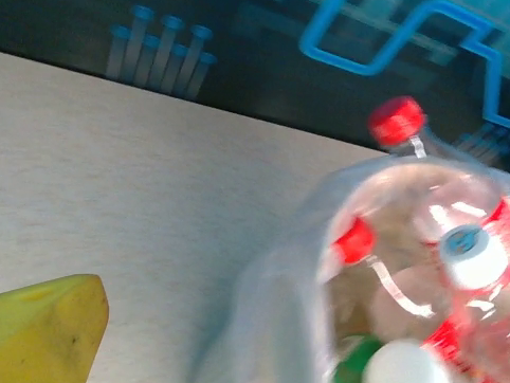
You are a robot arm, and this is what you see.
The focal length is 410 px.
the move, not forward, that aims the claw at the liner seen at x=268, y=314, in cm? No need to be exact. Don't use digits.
Left two centimetres; down ten centimetres.
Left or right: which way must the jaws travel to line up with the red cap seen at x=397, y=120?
Right.
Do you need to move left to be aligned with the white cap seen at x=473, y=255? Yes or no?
No.
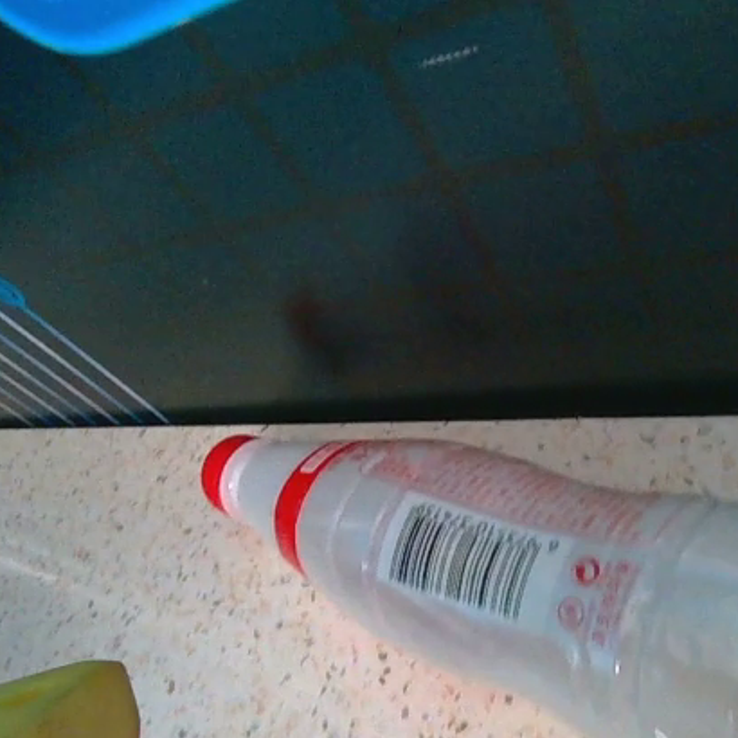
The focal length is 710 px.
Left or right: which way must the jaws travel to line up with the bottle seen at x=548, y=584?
Right.
